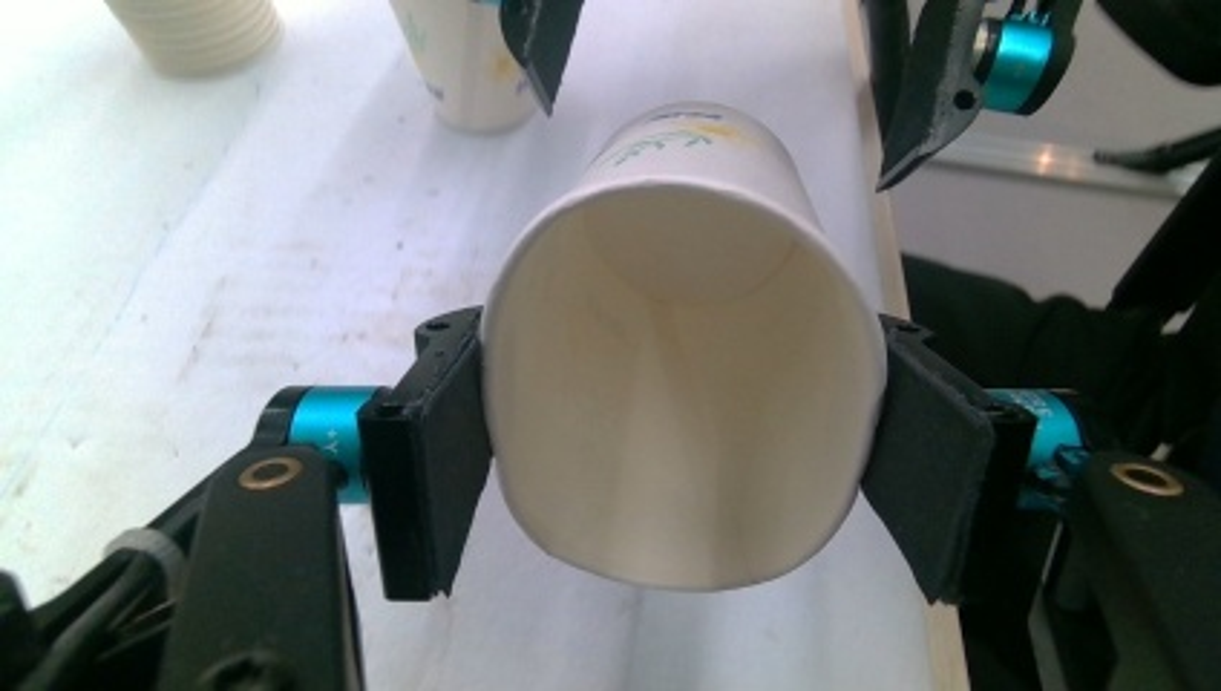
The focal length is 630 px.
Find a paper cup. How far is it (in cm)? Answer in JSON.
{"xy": [683, 355], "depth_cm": 14.3}
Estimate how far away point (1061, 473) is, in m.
0.07
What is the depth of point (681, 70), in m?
0.33
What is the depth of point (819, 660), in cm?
17.9
